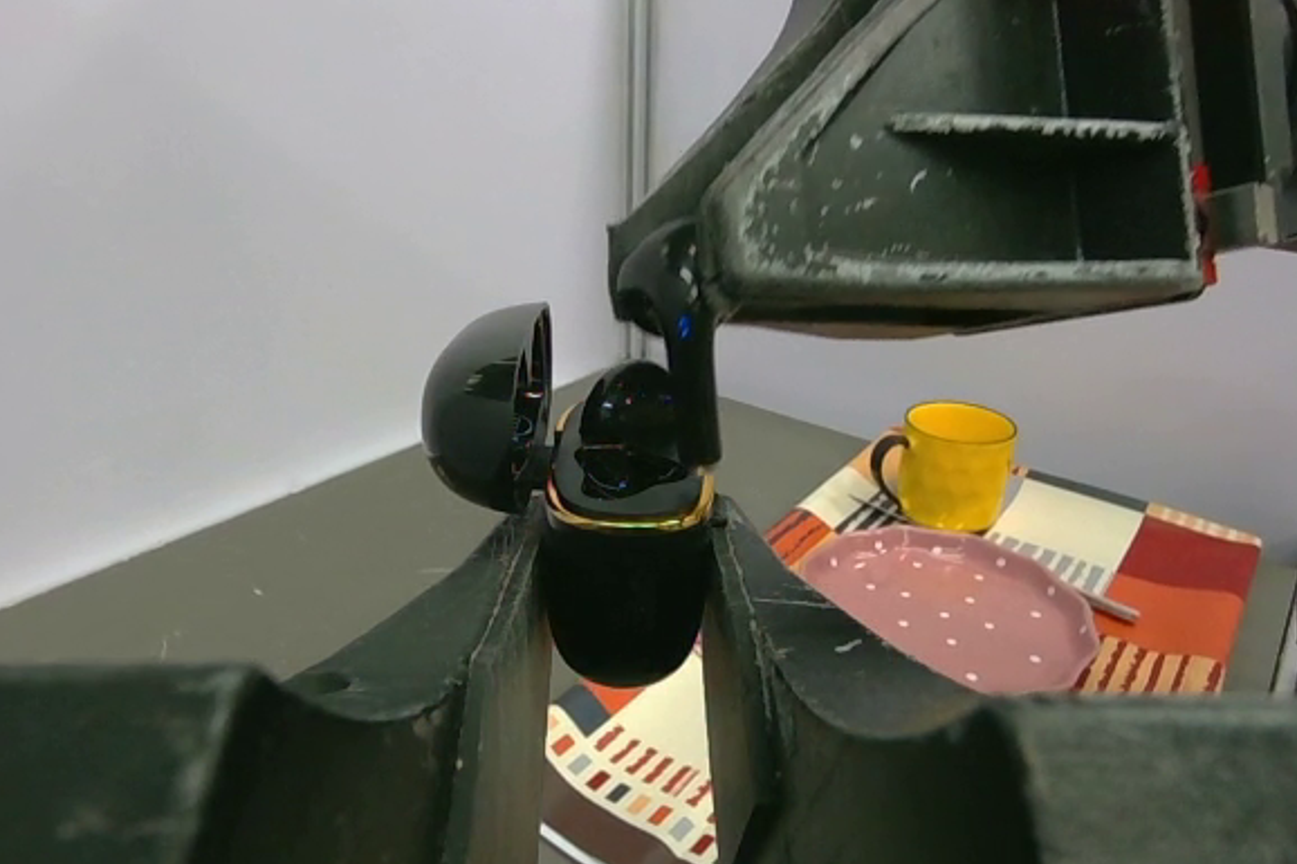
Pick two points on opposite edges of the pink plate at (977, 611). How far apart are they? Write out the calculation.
True size ≈ 19.0 cm
Opposite edges: (827, 543), (1088, 664)
Size in the image = √((1088 - 827)² + (664 - 543)²) = 288 px
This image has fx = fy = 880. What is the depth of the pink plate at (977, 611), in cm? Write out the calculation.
Depth = focal length × true size / size in the image = 880 × 19.0 / 288 = 58.1 cm
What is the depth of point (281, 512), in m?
0.758
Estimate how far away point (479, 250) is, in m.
0.920
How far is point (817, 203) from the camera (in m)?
0.111
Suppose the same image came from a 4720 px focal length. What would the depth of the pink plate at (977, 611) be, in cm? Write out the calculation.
Depth = focal length × true size / size in the image = 4720 × 19.0 / 288 = 311.4 cm
